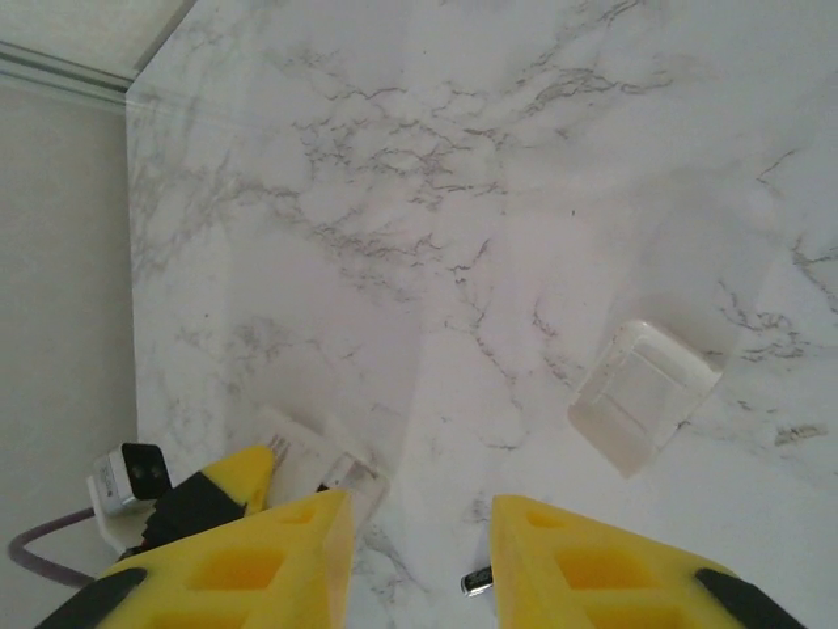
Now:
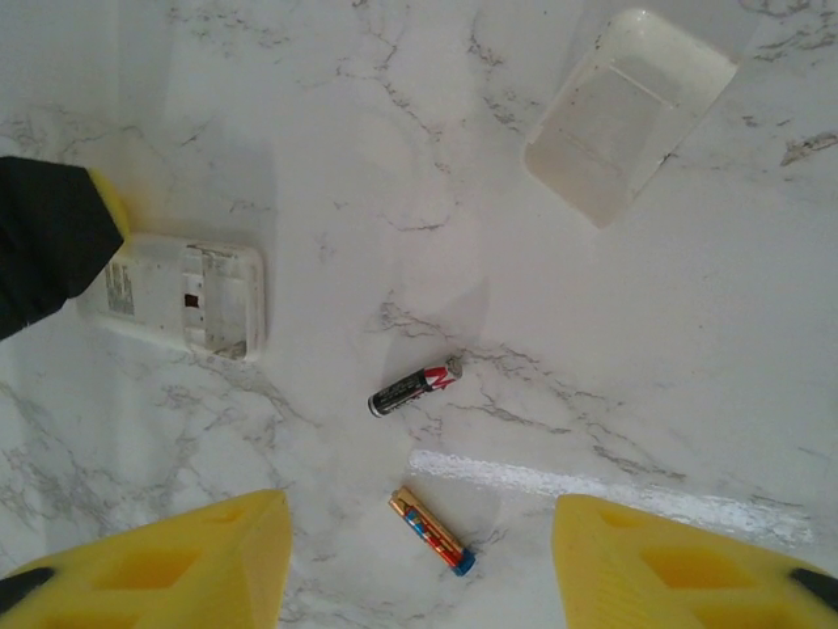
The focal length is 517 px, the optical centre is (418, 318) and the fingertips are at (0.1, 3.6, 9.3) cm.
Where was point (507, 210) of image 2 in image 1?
[563, 444]
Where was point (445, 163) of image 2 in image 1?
[518, 401]
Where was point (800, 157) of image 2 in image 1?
[790, 441]
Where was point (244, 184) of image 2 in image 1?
[382, 393]
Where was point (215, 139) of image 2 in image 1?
[365, 358]
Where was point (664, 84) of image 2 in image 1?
[674, 369]
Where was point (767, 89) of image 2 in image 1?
[755, 383]
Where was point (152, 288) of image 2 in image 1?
[302, 469]
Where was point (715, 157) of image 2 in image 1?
[721, 430]
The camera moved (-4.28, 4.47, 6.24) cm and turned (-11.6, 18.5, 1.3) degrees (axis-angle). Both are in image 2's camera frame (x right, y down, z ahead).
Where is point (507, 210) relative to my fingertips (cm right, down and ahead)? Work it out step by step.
Same point in image 1: (563, 444)
Lens distortion: small
Corrected for the turn = (563, 444) rotated by (11.6, -18.5, -1.3) degrees = (392, 332)
Shift in y = 332 - 210 = 122 px
Pixels from centre = 332 - 318 = 14 px
Depth = (focal length * move down - pixels from centre * move ahead) / shift = (517 * 4.47 - 14 * 6.24) / 122 = (2310.99 - 87.36) / 122 = 2223.63 / 122 = 18.2 cm
Right of the camera = (x - centre x) * depth / focal length = (507 - 418) * 18.2 / 517 = 3.1 cm
Down from the camera = (y - centre y) * depth / focal length = (210 - 318) * 18.2 / 517 = -3.8 cm
Offset = (right, down, depth) - fingertips = (3.1, -3.8, 18.2) - (0.1, 3.6, 9.3) = (3.0, -7.4, 8.9) cm
Between the fingers? no
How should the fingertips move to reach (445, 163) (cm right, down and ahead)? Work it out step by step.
Same point in image 1: (518, 401)
Lens distortion: small
Corrected for the turn = (518, 401) rotated by (11.6, -18.5, -1.3) degrees = (349, 294)
Shift in y = 294 - 163 = 131 px
Pixels from centre = 294 - 318 = -24 px
Depth = (focal length * move down - pixels from centre * move ahead) / shift = (517 * 4.47 - (-24) * 6.24) / 131 = (2310.99 - (-149.76)) / 131 = 2460.75 / 131 = 18.8 cm
Right of the camera = (x - centre x) * depth / focal length = (445 - 418) * 18.8 / 517 = 1.0 cm
Down from the camera = (y - centre y) * depth / focal length = (163 - 318) * 18.8 / 517 = -5.6 cm
Offset = (right, down, depth) - fingertips = (1.0, -5.6, 18.8) - (0.1, 3.6, 9.3) = (0.9, -9.2, 9.5) cm
Between the fingers? no
